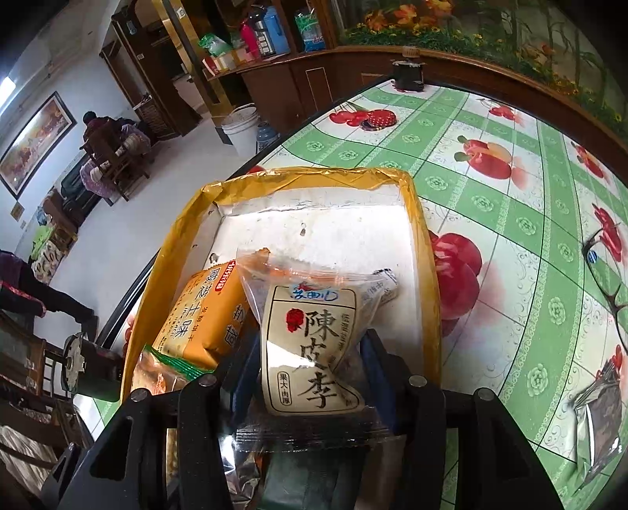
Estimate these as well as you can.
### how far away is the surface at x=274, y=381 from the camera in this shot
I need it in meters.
0.09

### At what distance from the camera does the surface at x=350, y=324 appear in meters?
0.10

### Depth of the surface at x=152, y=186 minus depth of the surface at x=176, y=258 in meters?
1.96

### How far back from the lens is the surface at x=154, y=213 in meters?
1.85

